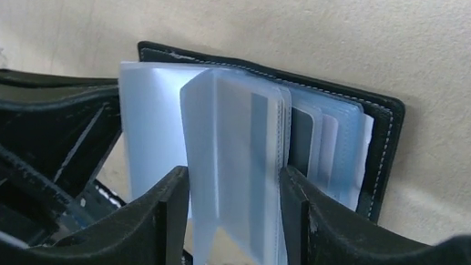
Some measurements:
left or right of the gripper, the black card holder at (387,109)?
Right.
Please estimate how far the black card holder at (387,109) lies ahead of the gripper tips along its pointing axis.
About 1.5 cm.
